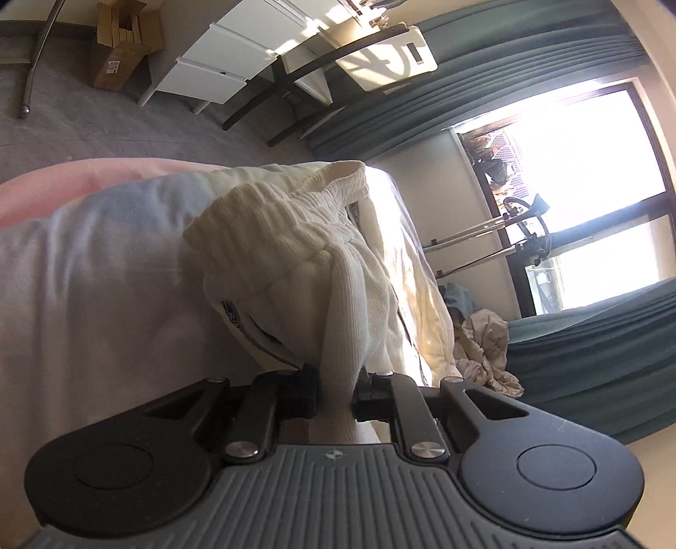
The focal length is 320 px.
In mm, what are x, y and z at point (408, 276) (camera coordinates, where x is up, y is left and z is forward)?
(9, -138, 577)

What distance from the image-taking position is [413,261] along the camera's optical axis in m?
0.60

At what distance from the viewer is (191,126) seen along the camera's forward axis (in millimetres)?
1039

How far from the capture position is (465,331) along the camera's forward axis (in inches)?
55.42

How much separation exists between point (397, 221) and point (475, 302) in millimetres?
1202

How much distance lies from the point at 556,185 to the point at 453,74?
0.90 metres

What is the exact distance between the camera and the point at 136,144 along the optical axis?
81.0 centimetres

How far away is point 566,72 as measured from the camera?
3.549 ft

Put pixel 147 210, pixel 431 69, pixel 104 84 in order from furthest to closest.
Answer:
pixel 431 69
pixel 104 84
pixel 147 210

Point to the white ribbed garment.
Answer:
(304, 253)

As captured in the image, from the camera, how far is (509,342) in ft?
5.13

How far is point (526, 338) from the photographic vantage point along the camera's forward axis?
4.977 ft

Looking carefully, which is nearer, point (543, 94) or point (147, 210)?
point (147, 210)

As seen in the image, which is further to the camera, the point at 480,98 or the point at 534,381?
the point at 534,381

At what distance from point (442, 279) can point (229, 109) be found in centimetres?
143.7

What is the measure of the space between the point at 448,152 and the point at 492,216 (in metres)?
0.44

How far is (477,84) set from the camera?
134.1cm

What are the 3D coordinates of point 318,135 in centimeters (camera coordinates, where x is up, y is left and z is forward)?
(88.4, 9.7, 177.3)
